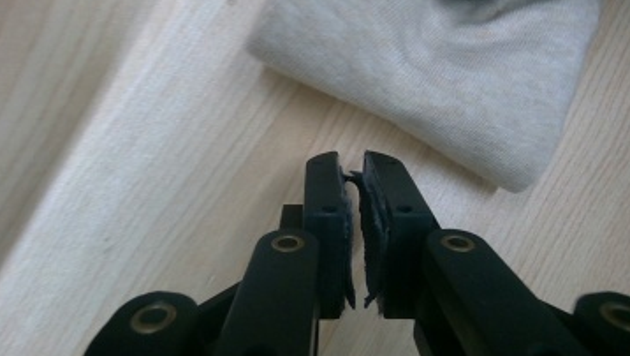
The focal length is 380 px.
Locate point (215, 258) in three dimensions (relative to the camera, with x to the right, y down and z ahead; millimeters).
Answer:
(-29, 24, 112)

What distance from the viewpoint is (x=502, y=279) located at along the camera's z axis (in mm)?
62

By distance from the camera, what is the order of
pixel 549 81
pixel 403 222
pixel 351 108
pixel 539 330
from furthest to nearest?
pixel 351 108 → pixel 549 81 → pixel 403 222 → pixel 539 330

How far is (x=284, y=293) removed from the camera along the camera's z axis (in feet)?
0.201

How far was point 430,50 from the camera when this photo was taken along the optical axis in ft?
0.311

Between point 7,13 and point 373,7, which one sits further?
point 7,13

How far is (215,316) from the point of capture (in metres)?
0.067

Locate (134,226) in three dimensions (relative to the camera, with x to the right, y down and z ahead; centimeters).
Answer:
(-5.3, 1.4, 11.2)

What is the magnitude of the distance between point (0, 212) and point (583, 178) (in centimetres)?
17.6

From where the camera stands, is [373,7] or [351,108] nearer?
[373,7]

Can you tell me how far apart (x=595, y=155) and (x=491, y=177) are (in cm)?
4.3

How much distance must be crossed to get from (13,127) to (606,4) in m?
0.188

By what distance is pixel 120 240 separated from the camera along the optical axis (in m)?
0.112

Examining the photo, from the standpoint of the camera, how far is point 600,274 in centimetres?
11.6

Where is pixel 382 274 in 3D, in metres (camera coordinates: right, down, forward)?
(0.014, 0.020, 0.080)

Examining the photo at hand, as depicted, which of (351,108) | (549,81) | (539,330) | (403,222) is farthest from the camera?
(351,108)

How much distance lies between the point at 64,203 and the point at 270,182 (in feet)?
0.197

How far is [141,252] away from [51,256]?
2.5 cm

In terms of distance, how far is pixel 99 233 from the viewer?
112mm

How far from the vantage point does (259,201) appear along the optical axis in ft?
0.374

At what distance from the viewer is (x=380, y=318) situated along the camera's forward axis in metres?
0.112

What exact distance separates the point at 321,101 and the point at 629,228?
105mm

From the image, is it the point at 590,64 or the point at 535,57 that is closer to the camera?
the point at 535,57
